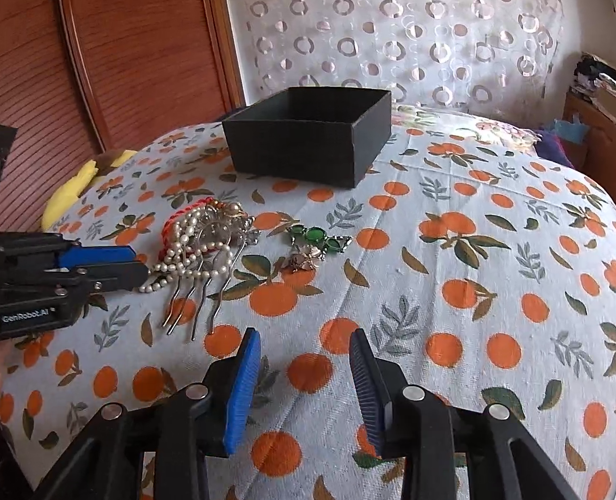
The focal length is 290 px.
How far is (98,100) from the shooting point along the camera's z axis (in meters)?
0.658

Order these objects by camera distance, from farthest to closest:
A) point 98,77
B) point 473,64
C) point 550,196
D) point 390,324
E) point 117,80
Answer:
point 473,64, point 117,80, point 98,77, point 550,196, point 390,324

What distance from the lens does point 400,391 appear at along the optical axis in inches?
2.96

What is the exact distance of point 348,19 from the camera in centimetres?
152.1

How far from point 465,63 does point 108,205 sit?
211.3 cm

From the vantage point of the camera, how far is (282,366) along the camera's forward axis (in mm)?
131

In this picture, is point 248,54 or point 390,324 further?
point 248,54

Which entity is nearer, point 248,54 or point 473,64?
point 473,64

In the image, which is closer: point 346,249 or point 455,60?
point 346,249

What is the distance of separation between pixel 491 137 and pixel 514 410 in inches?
46.32

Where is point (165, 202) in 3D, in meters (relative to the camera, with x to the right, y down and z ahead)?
(-0.140, -0.048, 0.261)

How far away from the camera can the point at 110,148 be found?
2.489ft

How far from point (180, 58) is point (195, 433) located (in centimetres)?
130.5

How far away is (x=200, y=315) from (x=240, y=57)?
2.456 meters

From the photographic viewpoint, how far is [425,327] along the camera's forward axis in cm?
13.7

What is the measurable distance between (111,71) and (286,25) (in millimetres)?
1549

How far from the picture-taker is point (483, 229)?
0.604ft

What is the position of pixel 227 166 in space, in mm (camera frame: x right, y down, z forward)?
(-86, -91, 297)

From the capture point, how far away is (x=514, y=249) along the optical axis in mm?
167

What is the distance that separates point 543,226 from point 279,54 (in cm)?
228.2

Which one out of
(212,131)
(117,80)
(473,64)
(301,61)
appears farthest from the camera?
(301,61)

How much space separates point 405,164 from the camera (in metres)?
0.260

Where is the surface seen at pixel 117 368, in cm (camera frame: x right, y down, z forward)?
(-11.3, 6.9, 13.4)
